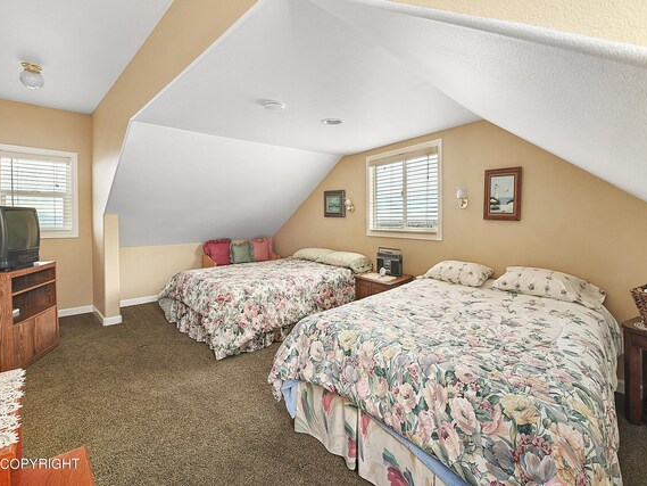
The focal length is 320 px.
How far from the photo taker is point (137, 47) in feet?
8.56

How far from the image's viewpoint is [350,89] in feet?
7.65

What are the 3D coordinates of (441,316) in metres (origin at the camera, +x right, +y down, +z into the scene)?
(0.76, 0.48, 2.07)

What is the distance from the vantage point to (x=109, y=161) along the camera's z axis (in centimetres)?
352

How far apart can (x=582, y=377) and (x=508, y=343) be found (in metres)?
0.35

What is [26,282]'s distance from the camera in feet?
9.98

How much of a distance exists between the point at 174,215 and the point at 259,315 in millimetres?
2246

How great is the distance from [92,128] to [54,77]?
1.20 m

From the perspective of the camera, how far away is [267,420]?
6.99ft

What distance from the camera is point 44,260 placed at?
3997mm

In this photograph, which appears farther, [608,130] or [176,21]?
[176,21]

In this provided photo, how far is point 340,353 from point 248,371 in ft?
4.62

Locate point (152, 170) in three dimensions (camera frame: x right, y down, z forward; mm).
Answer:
(-1942, -825, 3551)

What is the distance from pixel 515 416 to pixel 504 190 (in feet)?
7.70

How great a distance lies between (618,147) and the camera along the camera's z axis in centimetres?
113

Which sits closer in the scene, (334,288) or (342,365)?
(342,365)

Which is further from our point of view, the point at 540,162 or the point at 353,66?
the point at 540,162

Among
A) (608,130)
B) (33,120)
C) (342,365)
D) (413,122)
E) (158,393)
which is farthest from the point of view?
(33,120)

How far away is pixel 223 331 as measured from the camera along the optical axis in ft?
9.99

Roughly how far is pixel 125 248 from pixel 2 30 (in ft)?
9.62

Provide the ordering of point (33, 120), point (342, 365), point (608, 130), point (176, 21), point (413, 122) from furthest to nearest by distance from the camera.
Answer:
point (33, 120) → point (413, 122) → point (176, 21) → point (342, 365) → point (608, 130)

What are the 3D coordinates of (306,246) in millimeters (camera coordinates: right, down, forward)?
(-305, 59, 5460)

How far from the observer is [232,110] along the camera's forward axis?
2.75 meters
